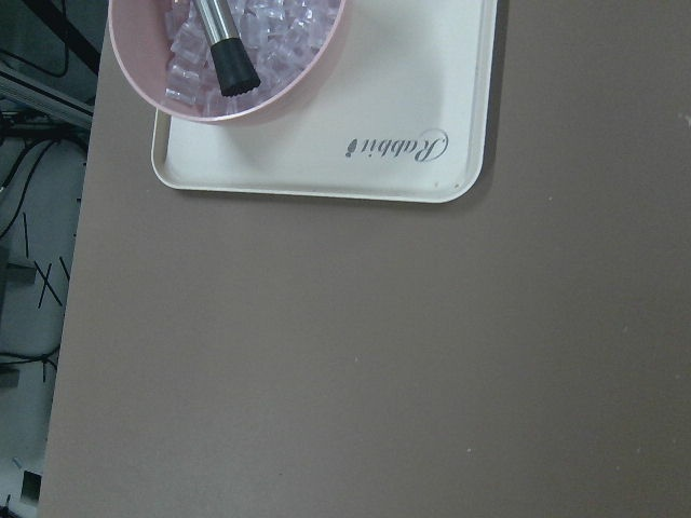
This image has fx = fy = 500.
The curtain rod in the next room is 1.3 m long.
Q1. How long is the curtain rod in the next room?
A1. The curtain rod in the next room is 1.3 m long.

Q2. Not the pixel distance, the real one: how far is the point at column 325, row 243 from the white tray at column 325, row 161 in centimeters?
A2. 7.3 centimeters

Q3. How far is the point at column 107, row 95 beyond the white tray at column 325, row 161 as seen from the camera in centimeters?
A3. 6.9 centimeters

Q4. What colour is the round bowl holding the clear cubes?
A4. Light pink

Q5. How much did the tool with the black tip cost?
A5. I can't tell what it cost from the photo.

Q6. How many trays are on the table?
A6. Just one

